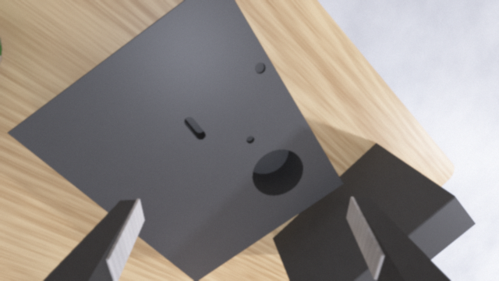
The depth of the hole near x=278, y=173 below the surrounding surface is 0.04 m.
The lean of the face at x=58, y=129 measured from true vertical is 90°.
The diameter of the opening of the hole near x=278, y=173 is 0.05 m.
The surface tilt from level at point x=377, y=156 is 90°.
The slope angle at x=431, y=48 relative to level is 0°.
